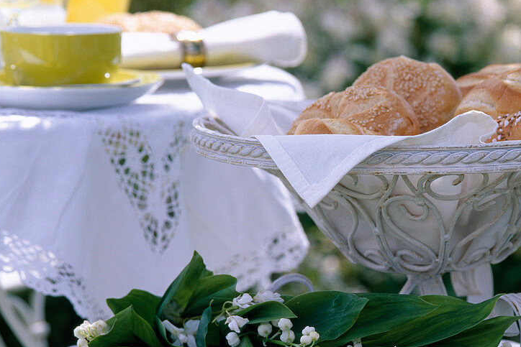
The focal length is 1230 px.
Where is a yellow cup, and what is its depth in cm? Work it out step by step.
Position in the image: (61, 53)
Edge pixels: (3, 54), (119, 53)
Size in the image = √((119 - 3)² + (54 - 53)²) = 116 px
True size ≈ 9.9 cm
Distance from the camera = focal length · true size / size in the image = 1230 · 9.9 / 116 = 105.0 cm
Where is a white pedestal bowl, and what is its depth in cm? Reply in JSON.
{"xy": [442, 205], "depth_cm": 88.9}
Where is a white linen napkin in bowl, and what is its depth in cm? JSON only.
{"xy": [350, 151], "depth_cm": 81.3}
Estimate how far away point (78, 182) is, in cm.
100.2
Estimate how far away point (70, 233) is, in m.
0.999
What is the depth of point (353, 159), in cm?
80.4
